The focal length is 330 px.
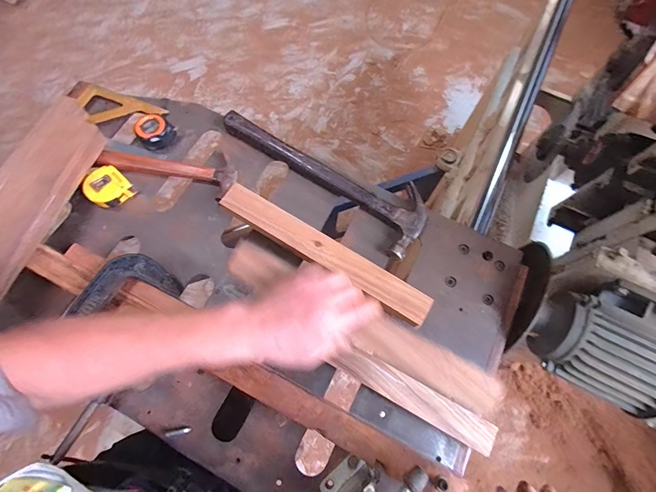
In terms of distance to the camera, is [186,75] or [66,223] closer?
[66,223]

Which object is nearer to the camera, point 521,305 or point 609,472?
point 521,305

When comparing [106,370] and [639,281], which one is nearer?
[106,370]

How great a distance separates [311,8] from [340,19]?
18.4 cm

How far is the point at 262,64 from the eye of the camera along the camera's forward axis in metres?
1.697

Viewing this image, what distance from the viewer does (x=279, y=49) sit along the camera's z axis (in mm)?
1716

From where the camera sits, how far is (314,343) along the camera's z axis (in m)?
0.338

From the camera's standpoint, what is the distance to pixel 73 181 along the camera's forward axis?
541 mm

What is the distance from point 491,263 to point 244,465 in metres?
0.493

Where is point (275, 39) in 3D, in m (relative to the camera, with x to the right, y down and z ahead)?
(-0.275, -1.088, 1.726)

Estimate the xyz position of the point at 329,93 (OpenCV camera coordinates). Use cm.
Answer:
(0.7, -77.0, 165.0)

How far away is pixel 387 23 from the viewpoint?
178.7 cm

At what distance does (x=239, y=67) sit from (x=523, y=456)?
83.22 inches

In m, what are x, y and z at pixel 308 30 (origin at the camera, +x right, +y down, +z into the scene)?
(-0.105, -1.161, 1.759)

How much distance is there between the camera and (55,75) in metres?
1.740

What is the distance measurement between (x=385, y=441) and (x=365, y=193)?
0.376m

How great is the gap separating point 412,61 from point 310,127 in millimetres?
681

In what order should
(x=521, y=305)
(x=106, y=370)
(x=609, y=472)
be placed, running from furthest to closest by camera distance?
1. (x=609, y=472)
2. (x=521, y=305)
3. (x=106, y=370)

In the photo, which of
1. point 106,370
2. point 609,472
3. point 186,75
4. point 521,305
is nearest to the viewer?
point 106,370

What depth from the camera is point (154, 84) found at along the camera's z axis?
1600 mm

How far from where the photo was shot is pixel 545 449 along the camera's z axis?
1.166 metres

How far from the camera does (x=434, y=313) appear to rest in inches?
21.21

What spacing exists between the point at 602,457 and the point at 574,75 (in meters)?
1.709
